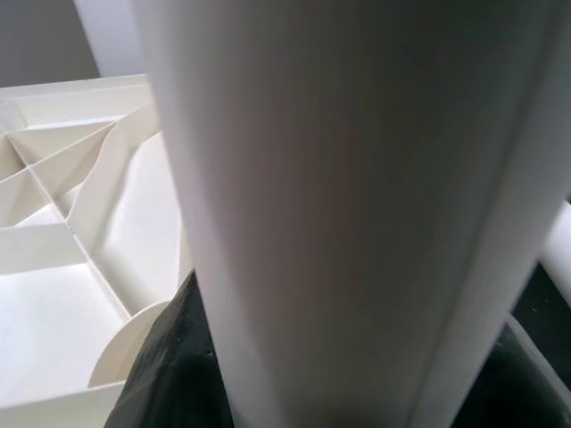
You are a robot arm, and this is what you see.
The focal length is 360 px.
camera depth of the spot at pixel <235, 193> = 5.2 cm
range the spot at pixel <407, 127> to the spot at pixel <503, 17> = 1.6 cm
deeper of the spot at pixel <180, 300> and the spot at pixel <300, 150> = the spot at pixel <180, 300>
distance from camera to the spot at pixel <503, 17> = 4.2 cm
